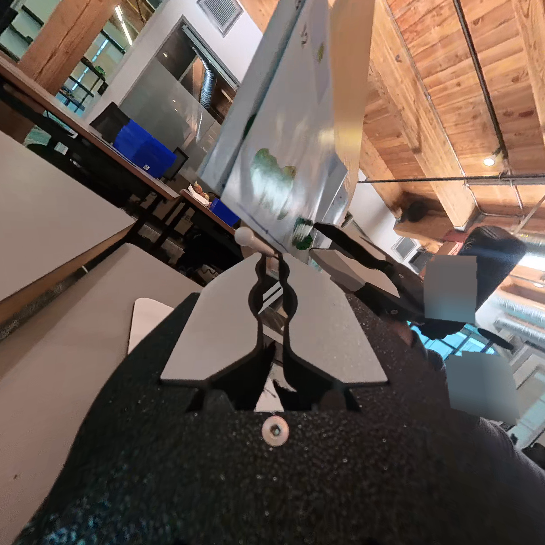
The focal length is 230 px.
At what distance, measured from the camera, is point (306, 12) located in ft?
0.34

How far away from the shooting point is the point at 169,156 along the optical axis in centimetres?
170.4

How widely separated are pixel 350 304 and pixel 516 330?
6652 mm

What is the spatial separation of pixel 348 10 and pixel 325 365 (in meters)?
0.22

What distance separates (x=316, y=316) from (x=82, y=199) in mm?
422

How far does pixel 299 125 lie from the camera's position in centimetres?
13.9

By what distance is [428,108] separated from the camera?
2739 mm

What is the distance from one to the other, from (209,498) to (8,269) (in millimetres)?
198

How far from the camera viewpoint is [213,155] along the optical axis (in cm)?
9.7

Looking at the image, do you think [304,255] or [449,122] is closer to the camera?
[304,255]

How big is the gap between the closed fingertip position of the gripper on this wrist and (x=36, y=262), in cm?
17.8

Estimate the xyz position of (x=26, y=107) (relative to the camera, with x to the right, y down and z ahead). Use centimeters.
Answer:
(-121.5, -81.5, 113.0)

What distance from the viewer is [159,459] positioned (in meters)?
0.04

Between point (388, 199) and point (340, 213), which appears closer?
point (340, 213)

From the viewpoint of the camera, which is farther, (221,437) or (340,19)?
(340,19)

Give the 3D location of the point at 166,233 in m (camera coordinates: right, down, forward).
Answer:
(-0.824, -0.300, 1.772)

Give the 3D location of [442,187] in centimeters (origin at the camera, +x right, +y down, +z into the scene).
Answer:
(240.4, -119.7, 323.0)

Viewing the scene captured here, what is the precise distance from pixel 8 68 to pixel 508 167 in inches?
172.04

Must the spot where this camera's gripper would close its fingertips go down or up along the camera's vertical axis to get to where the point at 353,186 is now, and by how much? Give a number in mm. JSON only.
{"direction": "up", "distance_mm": 142}

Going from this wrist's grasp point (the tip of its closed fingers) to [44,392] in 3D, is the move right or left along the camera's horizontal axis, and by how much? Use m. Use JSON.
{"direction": "left", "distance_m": 0.149}

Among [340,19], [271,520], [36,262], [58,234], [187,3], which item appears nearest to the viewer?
[271,520]

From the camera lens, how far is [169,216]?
3.69 metres

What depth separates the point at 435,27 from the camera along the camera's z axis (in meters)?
2.12

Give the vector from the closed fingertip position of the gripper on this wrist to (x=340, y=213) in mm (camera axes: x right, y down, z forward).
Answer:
(116, -92, 251)

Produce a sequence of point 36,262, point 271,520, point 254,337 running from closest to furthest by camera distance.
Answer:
point 271,520 → point 254,337 → point 36,262

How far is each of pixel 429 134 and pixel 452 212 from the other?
1.26 metres

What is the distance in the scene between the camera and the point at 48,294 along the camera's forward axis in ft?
0.71
